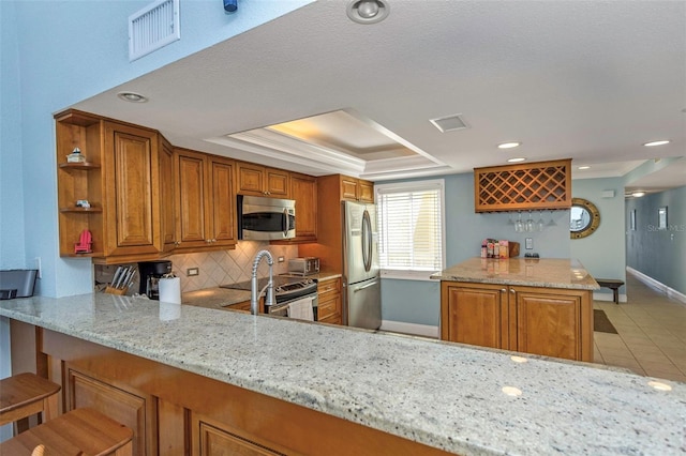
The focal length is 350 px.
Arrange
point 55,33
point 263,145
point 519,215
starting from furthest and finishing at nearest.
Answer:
point 519,215
point 263,145
point 55,33

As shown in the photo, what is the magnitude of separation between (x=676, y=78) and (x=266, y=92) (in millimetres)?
1895

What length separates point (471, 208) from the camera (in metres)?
4.39

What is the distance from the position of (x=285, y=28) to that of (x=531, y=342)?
279 cm

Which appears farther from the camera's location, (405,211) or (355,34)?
(405,211)

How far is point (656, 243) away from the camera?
7.57 m

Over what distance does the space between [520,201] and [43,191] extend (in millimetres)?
4181

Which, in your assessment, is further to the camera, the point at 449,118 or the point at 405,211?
the point at 405,211

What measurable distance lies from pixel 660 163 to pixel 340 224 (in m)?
4.27

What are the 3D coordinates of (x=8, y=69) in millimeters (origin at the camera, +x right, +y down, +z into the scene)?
(-2162, -1027, 2238)

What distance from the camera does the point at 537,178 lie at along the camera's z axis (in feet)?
12.3

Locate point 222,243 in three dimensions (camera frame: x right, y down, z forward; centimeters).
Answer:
(-109, 14, 313)

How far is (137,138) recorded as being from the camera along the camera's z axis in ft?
7.25

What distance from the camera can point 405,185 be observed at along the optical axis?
15.6 ft

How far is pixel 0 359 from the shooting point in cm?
212

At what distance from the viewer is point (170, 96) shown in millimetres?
1743

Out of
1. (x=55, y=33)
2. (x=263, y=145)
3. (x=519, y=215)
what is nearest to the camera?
(x=55, y=33)

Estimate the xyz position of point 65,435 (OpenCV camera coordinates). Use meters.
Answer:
(-1.01, 0.75, 1.26)

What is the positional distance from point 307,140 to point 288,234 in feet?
3.31

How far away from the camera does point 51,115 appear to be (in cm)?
203

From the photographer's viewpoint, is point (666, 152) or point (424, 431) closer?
point (424, 431)

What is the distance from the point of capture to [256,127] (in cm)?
227

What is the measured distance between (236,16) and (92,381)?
1721mm
